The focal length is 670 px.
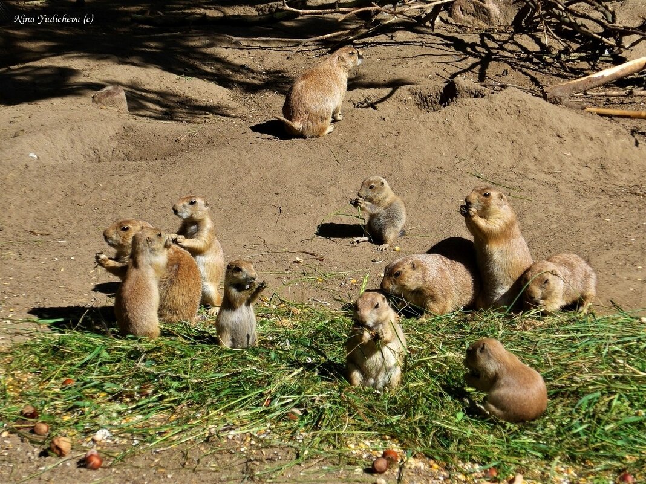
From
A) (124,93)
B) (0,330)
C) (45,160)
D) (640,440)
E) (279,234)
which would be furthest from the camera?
(124,93)

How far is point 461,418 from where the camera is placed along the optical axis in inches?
168

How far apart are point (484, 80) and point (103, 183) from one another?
6.38 meters

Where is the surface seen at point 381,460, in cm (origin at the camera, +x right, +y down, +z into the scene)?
(33, 124, 382)

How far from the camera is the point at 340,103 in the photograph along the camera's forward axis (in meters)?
10.4

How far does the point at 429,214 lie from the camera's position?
27.0ft

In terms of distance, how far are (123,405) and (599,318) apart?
12.7 feet

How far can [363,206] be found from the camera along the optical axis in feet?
25.8

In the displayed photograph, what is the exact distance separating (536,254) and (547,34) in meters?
6.52

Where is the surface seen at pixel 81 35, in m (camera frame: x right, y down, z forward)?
(-5.21, -4.47, 14.56)

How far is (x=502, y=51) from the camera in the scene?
1223 cm

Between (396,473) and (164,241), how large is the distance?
8.28 feet

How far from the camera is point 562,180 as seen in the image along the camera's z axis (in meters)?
8.68

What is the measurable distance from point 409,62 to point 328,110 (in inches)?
106

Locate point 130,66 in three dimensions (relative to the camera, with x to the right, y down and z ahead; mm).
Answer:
(-3675, -3358, 12859)

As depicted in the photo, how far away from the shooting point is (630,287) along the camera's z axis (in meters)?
6.30

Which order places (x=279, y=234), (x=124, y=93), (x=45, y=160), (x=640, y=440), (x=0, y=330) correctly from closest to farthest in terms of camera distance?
1. (x=640, y=440)
2. (x=0, y=330)
3. (x=279, y=234)
4. (x=45, y=160)
5. (x=124, y=93)

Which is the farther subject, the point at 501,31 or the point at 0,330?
the point at 501,31

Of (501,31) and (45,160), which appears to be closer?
(45,160)

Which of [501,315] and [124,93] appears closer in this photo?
[501,315]

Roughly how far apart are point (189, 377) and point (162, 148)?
6.11 m

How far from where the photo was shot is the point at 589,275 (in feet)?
19.8

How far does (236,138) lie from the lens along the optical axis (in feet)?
32.9
